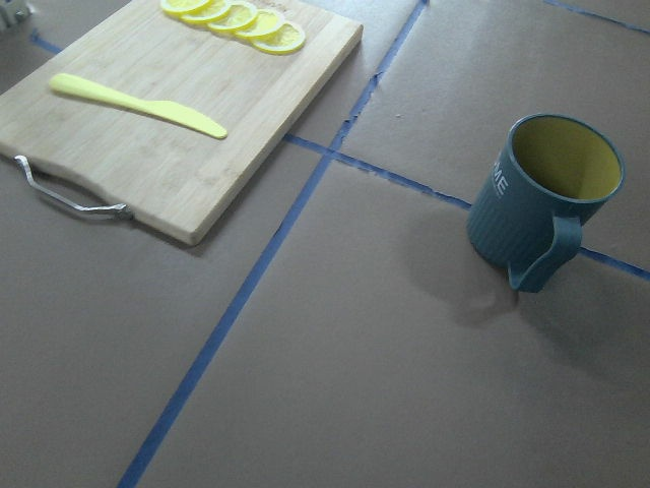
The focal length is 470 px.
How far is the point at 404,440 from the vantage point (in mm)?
306

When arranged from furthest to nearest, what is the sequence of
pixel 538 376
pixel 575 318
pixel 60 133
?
pixel 60 133
pixel 575 318
pixel 538 376

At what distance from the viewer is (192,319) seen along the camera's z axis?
340 millimetres

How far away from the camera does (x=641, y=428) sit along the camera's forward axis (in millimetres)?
323

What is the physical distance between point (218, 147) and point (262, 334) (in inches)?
6.82

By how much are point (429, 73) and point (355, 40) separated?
9.1 cm

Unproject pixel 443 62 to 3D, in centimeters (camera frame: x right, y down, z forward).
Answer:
(13.3, -20.8, 53.4)

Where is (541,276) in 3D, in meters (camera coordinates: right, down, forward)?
(0.158, 0.021, 0.345)

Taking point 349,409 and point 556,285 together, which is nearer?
point 349,409

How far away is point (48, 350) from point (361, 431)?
21.7 centimetres

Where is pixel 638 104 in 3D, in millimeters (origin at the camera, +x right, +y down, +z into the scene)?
(347, -158, 521)

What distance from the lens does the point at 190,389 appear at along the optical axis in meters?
0.313

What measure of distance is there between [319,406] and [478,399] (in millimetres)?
110

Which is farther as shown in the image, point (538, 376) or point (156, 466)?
point (538, 376)

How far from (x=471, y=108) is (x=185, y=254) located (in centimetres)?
32.7

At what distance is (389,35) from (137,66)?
284 millimetres

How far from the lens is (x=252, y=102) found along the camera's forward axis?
1.470 ft

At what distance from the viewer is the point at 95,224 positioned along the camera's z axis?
0.378 m

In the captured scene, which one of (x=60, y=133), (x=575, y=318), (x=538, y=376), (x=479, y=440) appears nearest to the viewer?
(x=479, y=440)

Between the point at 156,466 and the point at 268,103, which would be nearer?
the point at 156,466

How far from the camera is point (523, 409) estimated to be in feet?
1.062

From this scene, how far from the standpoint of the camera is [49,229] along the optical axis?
0.372 m

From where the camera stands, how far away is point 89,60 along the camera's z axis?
18.18 inches
